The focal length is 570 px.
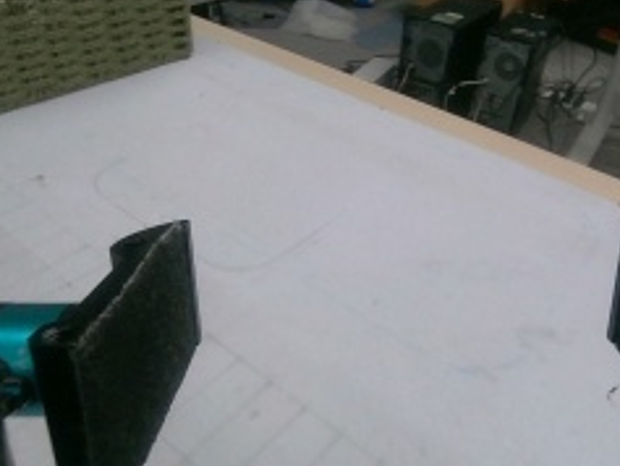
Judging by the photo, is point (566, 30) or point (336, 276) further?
point (566, 30)

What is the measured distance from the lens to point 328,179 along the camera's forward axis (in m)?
0.39

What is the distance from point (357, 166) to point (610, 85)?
5.328 feet

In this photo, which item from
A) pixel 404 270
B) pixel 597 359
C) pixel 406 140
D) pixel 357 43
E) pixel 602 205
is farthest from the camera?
pixel 357 43

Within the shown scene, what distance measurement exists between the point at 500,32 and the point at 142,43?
1.42 m

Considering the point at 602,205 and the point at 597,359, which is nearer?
the point at 597,359

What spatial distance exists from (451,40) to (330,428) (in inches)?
61.22

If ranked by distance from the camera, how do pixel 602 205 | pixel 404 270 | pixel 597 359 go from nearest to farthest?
pixel 597 359
pixel 404 270
pixel 602 205

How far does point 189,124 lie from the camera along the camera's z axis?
0.44 m

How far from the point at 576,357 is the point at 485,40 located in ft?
5.55

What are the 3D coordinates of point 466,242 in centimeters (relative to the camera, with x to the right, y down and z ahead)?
(9.5, 0.5, 33.7)

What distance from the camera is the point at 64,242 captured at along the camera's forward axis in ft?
1.05

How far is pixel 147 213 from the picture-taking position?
1.134ft

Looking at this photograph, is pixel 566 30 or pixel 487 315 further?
pixel 566 30

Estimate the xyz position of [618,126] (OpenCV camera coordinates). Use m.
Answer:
(1.108, -0.381, 1.969)

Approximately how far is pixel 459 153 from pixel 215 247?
0.670 ft

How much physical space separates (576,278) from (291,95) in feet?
0.91

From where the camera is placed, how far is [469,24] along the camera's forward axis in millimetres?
1640

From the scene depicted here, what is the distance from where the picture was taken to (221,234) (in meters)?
0.33

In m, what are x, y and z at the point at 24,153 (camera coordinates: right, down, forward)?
(-0.190, -0.053, 0.391)

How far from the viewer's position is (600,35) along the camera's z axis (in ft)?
8.56

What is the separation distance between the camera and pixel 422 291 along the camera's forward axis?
0.990 feet

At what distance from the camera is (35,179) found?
0.37 m
